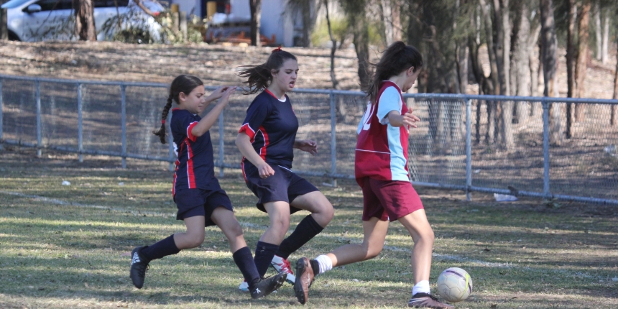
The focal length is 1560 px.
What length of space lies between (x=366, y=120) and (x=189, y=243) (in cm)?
140

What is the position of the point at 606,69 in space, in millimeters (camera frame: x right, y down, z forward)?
(13045, -3738, 68312)

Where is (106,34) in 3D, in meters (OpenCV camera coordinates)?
(-6.64, -3.95, 51.06)

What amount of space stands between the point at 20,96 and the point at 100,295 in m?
20.4

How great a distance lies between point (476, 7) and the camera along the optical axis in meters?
27.3

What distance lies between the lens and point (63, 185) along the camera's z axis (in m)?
22.9

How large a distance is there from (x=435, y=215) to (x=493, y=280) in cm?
732

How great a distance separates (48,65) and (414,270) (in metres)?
37.4

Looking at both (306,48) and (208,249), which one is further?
(306,48)

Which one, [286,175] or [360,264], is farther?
[360,264]

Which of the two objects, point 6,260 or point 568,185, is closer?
point 6,260

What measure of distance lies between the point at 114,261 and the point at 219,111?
3.22 meters

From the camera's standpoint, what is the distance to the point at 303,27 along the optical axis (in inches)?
1483

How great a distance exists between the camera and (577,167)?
762 inches

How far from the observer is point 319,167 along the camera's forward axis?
2467 cm

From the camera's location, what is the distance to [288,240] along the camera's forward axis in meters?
10.9

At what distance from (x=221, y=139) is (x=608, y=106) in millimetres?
9199

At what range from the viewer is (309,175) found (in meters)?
25.1

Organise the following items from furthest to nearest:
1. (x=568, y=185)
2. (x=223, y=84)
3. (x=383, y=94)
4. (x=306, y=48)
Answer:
(x=306, y=48) > (x=223, y=84) > (x=568, y=185) > (x=383, y=94)

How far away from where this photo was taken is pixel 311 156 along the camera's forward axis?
81.7 ft

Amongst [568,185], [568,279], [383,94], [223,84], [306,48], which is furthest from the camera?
[306,48]

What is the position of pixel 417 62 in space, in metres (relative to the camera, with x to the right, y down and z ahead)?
(0.71, -0.60, 10.09)

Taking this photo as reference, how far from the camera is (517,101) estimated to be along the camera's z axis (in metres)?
20.6
